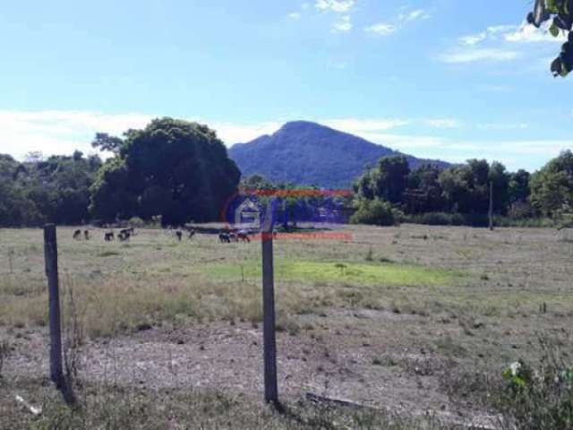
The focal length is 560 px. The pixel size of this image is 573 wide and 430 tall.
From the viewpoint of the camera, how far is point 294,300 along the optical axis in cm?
1262

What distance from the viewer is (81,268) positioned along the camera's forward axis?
752 inches

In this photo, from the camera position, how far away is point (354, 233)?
150ft

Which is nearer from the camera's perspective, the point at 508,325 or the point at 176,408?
the point at 176,408

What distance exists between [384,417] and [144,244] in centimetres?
2768

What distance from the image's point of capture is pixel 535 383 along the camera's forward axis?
2992 mm

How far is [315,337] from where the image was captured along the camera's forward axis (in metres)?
9.15

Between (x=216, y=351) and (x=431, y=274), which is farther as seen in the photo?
(x=431, y=274)

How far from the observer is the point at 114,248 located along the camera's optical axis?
27.6 metres

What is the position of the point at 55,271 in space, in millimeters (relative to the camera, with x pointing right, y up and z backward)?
(-2490, -612, -6008)

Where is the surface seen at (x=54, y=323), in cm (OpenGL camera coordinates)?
(-247, -116, -593)

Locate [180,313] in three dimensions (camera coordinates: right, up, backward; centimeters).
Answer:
(-205, -191, -1080)

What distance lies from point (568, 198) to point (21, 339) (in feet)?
26.8

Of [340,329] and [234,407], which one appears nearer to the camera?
[234,407]

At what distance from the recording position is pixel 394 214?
64188mm

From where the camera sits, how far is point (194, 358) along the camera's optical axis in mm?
7520

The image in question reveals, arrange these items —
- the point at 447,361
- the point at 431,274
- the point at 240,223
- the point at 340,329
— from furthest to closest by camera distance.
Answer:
the point at 240,223 > the point at 431,274 > the point at 340,329 > the point at 447,361

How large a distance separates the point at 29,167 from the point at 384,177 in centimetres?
4695

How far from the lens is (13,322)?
9.23 meters

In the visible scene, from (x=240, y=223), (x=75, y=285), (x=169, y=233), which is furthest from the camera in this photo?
(x=240, y=223)

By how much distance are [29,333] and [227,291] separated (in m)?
5.44

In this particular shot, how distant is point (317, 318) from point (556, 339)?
4269 millimetres

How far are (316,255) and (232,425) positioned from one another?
22.2m
